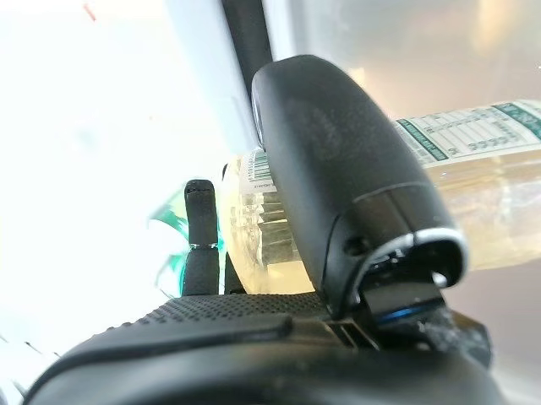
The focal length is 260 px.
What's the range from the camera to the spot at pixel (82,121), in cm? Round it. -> Approximately 26 cm
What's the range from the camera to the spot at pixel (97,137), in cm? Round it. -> Approximately 27 cm
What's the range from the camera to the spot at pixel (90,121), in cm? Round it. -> Approximately 26 cm
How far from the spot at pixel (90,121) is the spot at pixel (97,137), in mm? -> Approximately 16 mm
